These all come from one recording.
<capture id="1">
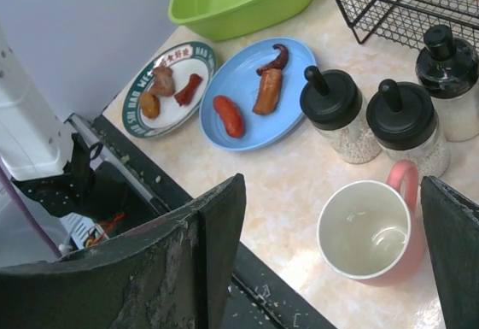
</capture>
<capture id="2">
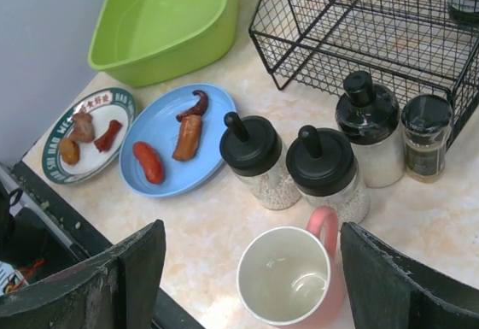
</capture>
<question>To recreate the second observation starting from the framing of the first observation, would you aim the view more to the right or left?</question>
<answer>right</answer>
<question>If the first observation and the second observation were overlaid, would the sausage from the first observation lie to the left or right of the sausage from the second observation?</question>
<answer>right</answer>
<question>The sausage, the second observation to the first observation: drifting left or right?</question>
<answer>right</answer>
